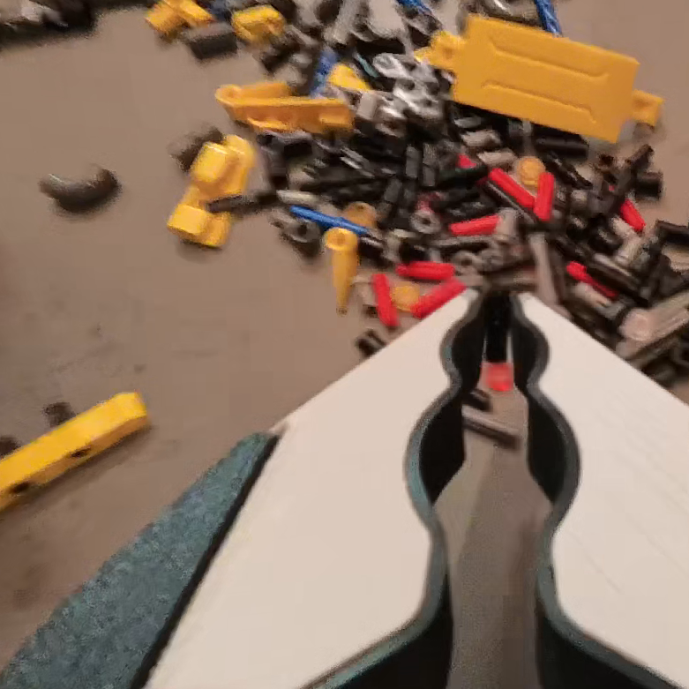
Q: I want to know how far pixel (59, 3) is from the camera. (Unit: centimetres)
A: About 27.5cm.
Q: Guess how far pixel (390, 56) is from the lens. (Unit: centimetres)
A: About 23.1cm.
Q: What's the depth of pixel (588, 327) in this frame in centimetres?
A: About 18.3cm.
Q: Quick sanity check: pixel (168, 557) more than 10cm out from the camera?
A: No.
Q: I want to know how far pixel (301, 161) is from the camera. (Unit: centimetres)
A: About 23.3cm.
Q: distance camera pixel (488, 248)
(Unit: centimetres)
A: About 20.1cm.
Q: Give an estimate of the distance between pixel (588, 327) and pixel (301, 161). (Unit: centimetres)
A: About 10.6cm.
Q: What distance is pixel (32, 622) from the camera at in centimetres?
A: About 19.6cm.
